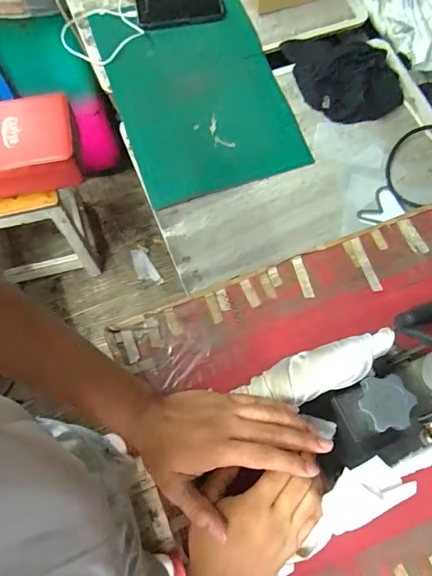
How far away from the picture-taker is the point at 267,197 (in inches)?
30.70

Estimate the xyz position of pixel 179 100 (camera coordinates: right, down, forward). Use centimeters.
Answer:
(-6.3, -33.9, 84.2)

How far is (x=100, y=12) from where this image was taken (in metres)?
0.923

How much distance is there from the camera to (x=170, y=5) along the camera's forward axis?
0.914 m

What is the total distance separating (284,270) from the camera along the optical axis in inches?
21.19

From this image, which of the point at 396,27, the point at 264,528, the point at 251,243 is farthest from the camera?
the point at 396,27

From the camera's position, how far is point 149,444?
0.392 meters

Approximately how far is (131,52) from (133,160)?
21.0 cm

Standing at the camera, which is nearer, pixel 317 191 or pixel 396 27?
pixel 317 191

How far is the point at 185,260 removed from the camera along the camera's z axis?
0.743 metres

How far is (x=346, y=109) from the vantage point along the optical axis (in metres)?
0.811

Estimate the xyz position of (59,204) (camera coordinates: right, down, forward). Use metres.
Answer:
(-0.383, -0.203, 1.153)

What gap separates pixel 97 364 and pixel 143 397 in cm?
5.2

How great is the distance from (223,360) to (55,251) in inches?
50.54

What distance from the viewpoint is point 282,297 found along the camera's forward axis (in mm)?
529

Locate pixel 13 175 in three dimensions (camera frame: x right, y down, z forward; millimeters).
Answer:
(-453, -249, 1060)

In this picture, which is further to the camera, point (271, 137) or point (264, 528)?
point (271, 137)

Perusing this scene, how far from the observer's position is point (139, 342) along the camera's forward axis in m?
0.515

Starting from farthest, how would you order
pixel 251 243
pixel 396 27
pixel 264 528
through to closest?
pixel 396 27
pixel 251 243
pixel 264 528

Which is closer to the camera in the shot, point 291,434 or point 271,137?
point 291,434

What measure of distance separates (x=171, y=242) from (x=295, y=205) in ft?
0.731

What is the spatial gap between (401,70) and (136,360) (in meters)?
0.768

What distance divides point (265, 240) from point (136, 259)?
0.904m
